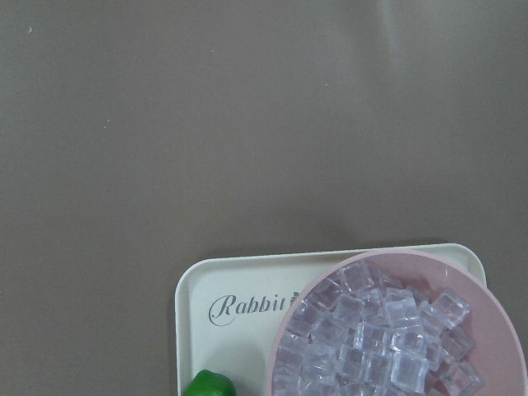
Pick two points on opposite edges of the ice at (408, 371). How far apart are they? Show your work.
Real size ≈ 2.5 cm
Edge pixels: (392, 369), (425, 375)
Size in pixels = √((425 − 392)² + (375 − 369)²) = 34 px
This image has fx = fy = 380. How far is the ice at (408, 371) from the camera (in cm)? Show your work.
Depth = focal length × real size ÷ size in pixels = 380 × 2.5 ÷ 34 = 27.9 cm
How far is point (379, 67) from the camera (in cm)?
41.3
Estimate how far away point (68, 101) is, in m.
0.372
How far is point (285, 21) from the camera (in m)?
0.408
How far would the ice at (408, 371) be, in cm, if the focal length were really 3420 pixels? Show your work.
Depth = focal length × real size ÷ size in pixels = 3420 × 2.5 ÷ 34 = 251.5 cm
